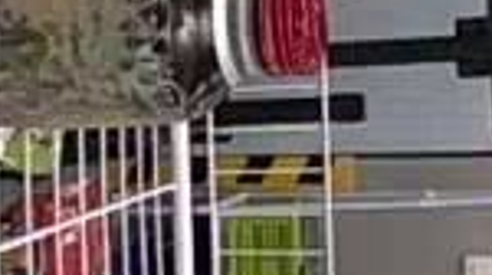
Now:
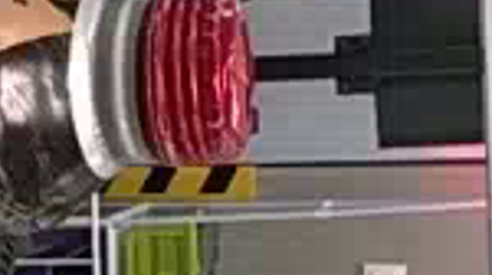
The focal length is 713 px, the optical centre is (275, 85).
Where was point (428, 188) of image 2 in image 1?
out of view
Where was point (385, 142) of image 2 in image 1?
out of view
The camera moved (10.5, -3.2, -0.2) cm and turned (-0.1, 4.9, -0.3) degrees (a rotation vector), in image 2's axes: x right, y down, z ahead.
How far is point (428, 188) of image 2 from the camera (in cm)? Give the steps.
Match in image 1: out of view, so can't triangulate
Estimated depth ~ 204.4 cm
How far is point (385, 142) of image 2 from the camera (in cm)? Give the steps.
Match in image 1: out of view, so can't triangulate
Estimated depth ~ 141.6 cm
